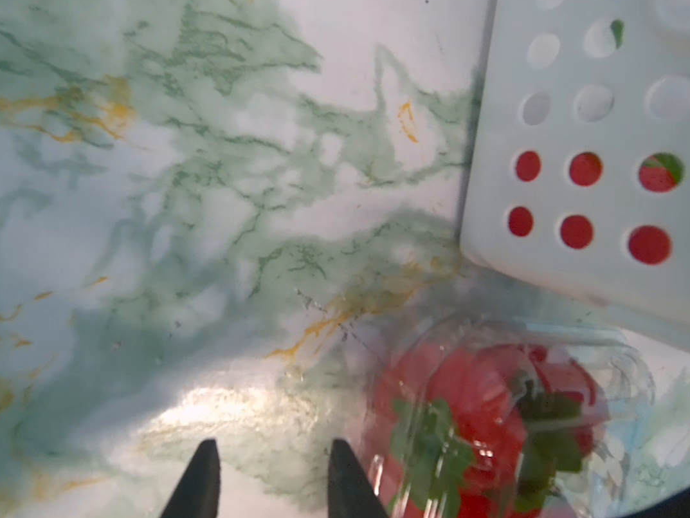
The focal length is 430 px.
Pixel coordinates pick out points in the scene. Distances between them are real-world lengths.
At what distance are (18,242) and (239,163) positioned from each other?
0.171 feet

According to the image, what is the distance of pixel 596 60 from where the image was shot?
11.7 cm

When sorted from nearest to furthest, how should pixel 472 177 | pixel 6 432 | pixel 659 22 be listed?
1. pixel 6 432
2. pixel 659 22
3. pixel 472 177

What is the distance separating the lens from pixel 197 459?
85 mm

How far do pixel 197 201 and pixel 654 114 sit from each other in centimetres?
10.4

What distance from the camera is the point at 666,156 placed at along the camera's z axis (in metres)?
0.105

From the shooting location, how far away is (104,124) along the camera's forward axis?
8.4 centimetres

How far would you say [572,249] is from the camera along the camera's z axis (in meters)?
0.122

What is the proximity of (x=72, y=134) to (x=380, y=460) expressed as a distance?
0.122m

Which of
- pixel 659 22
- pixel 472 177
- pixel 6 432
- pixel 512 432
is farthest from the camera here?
pixel 472 177

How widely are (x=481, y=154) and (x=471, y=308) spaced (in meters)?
0.054

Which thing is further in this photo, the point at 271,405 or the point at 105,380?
the point at 271,405

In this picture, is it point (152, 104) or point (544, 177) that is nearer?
point (152, 104)

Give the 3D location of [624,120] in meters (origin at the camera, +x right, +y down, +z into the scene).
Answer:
(0.063, -0.031, 0.112)

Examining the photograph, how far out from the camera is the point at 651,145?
0.353 ft

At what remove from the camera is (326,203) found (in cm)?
12.3

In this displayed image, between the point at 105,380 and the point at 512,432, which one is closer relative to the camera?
the point at 105,380

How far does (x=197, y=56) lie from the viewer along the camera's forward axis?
3.65 inches

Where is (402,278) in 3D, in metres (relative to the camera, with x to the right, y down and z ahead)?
(0.017, 0.005, 0.146)

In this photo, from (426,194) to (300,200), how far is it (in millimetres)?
47

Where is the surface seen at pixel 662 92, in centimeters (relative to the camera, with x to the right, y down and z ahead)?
(6.7, -3.4, 10.6)

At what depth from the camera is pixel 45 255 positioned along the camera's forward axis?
0.082 m

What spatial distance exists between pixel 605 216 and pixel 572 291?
0.064ft
